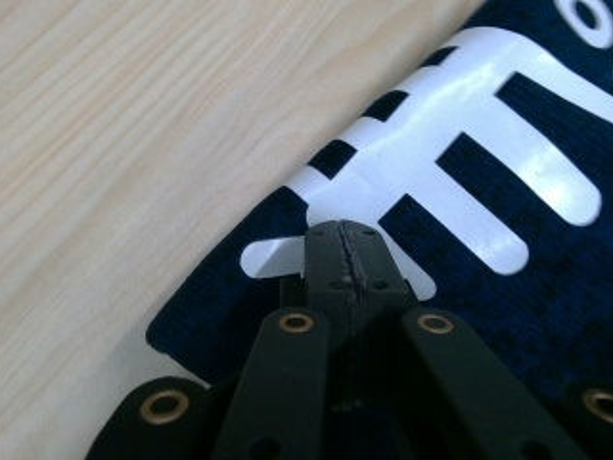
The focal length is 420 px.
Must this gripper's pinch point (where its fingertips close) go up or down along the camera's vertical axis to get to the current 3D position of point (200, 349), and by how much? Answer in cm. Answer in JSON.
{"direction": "down", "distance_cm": 2.1}

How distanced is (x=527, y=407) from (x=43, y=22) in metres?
0.197

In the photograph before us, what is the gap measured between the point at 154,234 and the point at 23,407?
0.058m

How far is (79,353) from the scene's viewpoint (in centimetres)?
11.7

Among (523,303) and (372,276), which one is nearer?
(372,276)

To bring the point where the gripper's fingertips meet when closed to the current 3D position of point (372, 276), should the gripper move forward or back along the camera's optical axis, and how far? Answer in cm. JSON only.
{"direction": "back", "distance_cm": 2.9}

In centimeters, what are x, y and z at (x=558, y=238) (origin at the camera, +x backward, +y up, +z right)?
(-12.9, -0.3, 7.8)

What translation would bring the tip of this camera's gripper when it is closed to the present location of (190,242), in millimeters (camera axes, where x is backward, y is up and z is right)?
(-19, 4, -46)

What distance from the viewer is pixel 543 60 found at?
148mm

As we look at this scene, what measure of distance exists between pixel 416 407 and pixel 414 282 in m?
0.053

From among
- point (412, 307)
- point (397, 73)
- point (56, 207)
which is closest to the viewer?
point (412, 307)

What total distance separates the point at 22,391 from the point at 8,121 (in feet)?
0.296

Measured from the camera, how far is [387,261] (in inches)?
3.54

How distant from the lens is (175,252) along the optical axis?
0.131 metres

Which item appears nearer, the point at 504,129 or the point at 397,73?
the point at 504,129

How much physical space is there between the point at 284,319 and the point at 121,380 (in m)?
0.069

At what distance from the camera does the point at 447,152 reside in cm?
13.3

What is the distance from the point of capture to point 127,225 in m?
0.132

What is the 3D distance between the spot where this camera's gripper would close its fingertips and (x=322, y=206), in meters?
0.017

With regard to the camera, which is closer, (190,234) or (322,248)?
(322,248)

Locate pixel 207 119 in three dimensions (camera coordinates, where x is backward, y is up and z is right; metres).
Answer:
(-0.150, 0.040, -0.036)

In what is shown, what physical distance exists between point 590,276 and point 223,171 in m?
0.121

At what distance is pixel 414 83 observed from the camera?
14.2cm

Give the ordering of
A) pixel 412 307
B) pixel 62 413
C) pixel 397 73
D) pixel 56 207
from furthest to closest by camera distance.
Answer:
pixel 397 73 → pixel 56 207 → pixel 62 413 → pixel 412 307

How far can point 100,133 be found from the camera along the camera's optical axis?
0.143 metres

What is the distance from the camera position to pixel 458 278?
0.390 feet

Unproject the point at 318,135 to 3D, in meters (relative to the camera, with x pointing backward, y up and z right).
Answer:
(-0.153, 0.035, 0.005)
